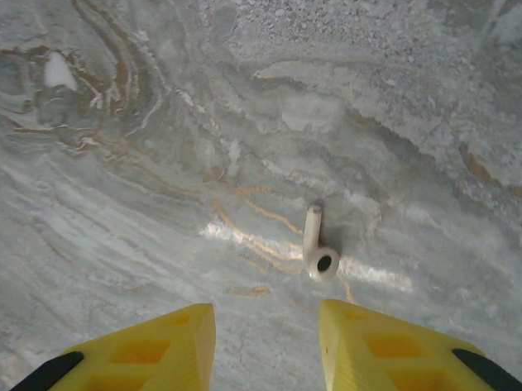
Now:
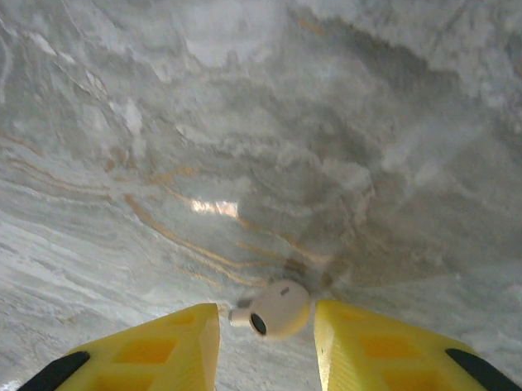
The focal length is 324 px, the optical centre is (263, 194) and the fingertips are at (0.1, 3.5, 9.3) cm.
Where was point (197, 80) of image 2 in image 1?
[283, 136]
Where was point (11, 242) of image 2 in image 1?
[108, 223]
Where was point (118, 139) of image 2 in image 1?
[219, 162]
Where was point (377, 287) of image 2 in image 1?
[375, 281]
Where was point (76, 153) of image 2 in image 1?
[185, 166]
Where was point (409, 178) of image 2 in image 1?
[402, 212]
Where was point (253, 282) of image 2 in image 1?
[290, 271]
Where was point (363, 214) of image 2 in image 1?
[372, 231]
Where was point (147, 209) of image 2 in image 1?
[226, 210]
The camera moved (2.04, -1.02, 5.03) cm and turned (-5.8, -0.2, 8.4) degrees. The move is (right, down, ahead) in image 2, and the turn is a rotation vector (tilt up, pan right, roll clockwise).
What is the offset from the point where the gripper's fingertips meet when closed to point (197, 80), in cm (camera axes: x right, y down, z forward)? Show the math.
In image 1: (283, 136)
Lens distortion: small
With the camera's turn undone = (283, 136) rotated by (5.8, 0.2, -8.4) degrees = (273, 99)
Shift in x = 273 − 197 = 76 px
Pixels from centre = 273 − 263 = 10 px
Depth = (focal length × move right − pixels from centre × move ahead) / shift = (324 × 2.04 − 10 × 5.03) / 76 = (660.96 − 50.3) / 76 = 610.66 / 76 = 8.0 cm
Right of the camera = (x − centre x) × depth / focal length = (197 − 263) × 8.0 / 324 = -1.6 cm
Down from the camera = (y − centre y) × depth / focal length = (80 − 194) × 8.0 / 324 = -2.8 cm
From the fingertips = (right, down, depth) − fingertips = (-1.6, -2.8, 8.0) − (0.1, 3.5, 9.3) = (-1.7, -6.3, -1.3) cm
Between the fingers? no
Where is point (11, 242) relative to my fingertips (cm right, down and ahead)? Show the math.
In image 1: (108, 223)
Lens distortion: small
With the camera's turn undone = (108, 223) rotated by (5.8, 0.2, -8.4) degrees = (114, 212)
Shift in x = 114 − 11 = 103 px
Pixels from centre = 114 − 263 = -149 px
Depth = (focal length × move right − pixels from centre × move ahead) / shift = (324 × 2.04 − (-149) × 5.03) / 103 = (660.96 − (-749.47)) / 103 = 1410.43 / 103 = 13.7 cm
Right of the camera ≈ -10.8 cm
Down from the camera ≈ 2.1 cm
From the fingertips = (right, down, depth) − fingertips = (-10.8, 2.1, 13.7) − (0.1, 3.5, 9.3) = (-10.9, -1.4, 4.4) cm
Between the fingers? no
